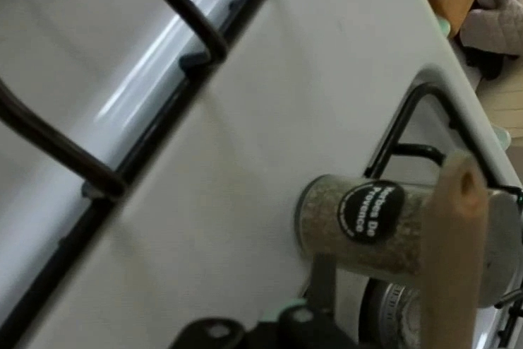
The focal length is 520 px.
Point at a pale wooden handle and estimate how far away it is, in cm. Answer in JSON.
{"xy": [454, 273], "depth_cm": 14.8}
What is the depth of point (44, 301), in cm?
16.5
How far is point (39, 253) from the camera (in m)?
0.171
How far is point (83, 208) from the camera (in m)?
0.176
